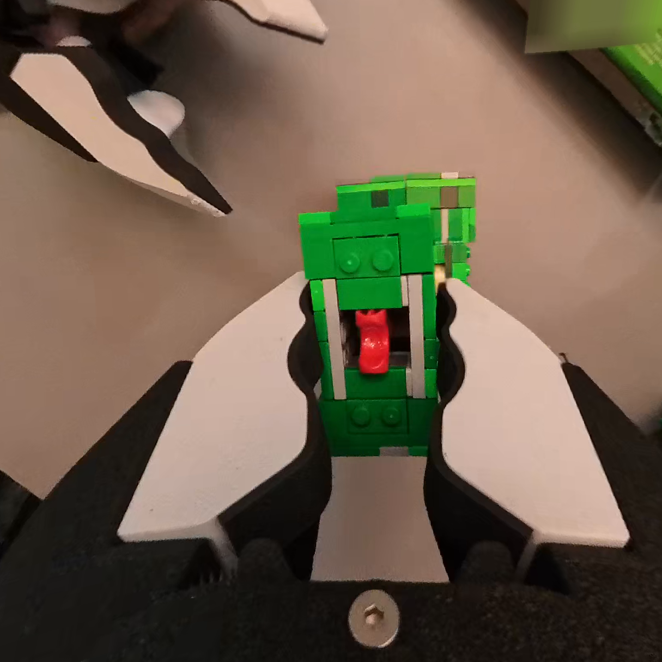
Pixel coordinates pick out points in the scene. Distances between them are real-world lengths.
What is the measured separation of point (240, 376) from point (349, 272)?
36 millimetres

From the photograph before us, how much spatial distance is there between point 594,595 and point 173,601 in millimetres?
51

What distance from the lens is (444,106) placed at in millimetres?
232

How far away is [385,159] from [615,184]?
130 mm

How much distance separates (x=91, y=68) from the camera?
0.593 ft

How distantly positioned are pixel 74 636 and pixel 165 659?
0.014 m

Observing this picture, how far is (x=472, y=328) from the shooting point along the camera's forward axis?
0.327 feet

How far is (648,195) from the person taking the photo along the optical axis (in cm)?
22.4

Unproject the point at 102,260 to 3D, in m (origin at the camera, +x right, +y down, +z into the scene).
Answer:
(-0.137, -0.044, 0.285)

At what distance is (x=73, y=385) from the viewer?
1.013ft

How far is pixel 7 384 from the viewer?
0.316 metres

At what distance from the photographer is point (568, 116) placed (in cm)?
22.2

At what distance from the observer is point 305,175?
0.832 feet

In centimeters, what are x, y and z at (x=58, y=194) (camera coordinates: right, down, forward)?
(-15.9, -8.3, 28.0)

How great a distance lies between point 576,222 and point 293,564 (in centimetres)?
28.5

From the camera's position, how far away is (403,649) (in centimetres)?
4.8

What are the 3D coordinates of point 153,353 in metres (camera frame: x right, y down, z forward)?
(-0.109, 0.013, 0.295)

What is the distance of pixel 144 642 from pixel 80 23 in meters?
0.235
